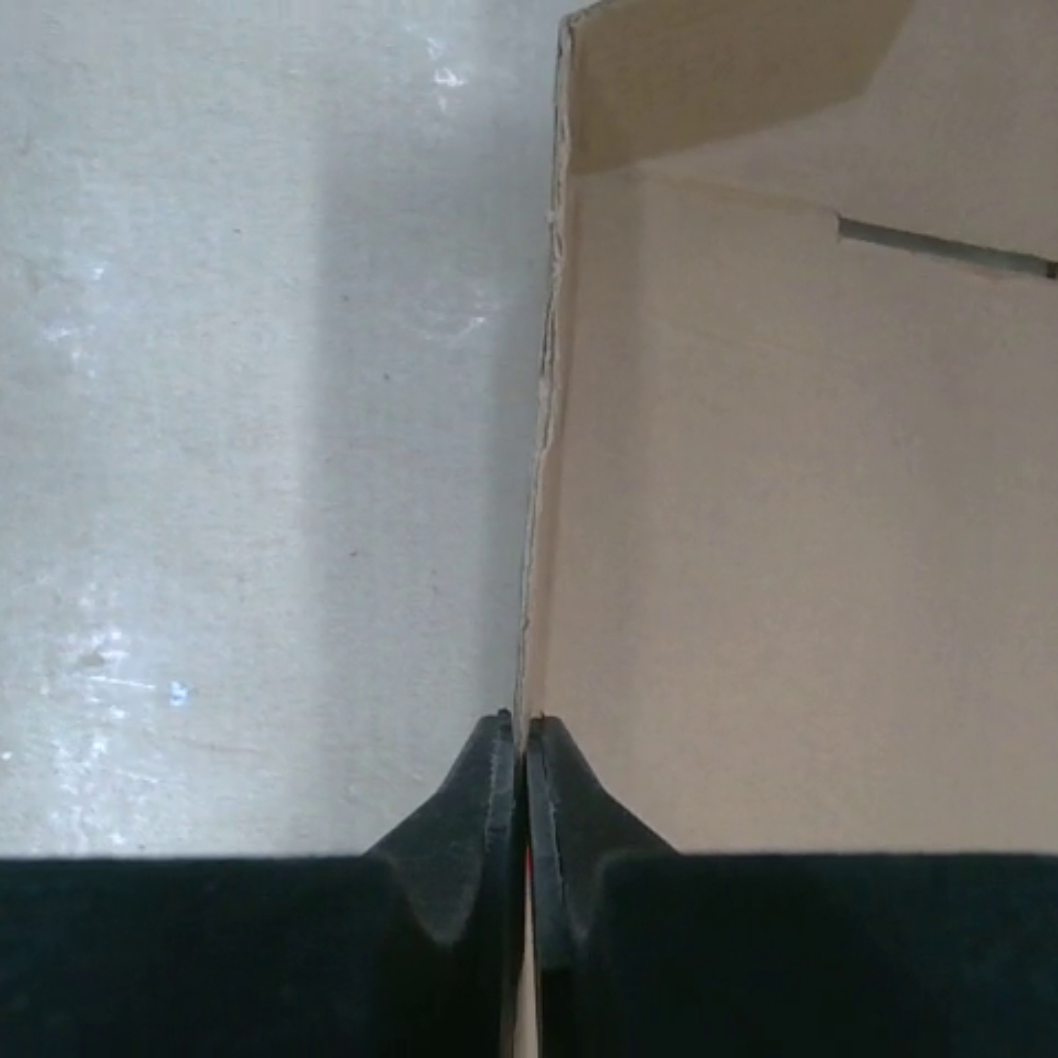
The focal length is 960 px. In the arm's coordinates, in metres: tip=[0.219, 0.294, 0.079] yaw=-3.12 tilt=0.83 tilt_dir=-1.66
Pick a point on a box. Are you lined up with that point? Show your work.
Box: pixel (995, 505)
Spot straight below the gripper: (489, 660)
Error right in the image ~ 0.119 m
Error up in the image ~ 0.035 m
Image right, in the arm's axes = (cos(yaw), sin(yaw)) = (cos(-3.12), sin(-3.12)) = (-1.000, -0.022)
Image up, in the arm's axes = (-sin(yaw), cos(yaw)) = (0.022, -1.000)
Move = error right * image right + error up * image up = 0.119 * (-1.000, -0.022) + 0.035 * (0.022, -1.000) = (-0.118, -0.038) m
Goal = tip + move = (0.219, 0.294) + (-0.118, -0.038) = (0.101, 0.256) m
Distance to move = sqrt((-0.118)**2 + (-0.038)**2) = 0.124 m
Lined up (within 0.02 m)? 0.124 >= 0.02, so no
